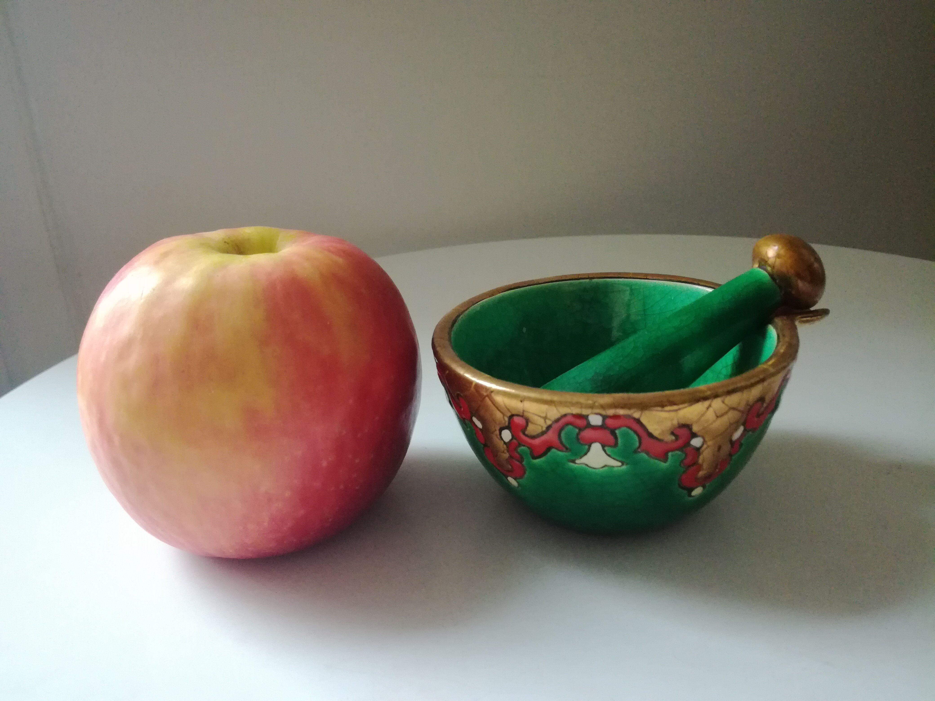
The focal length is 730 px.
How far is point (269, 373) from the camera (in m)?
0.14
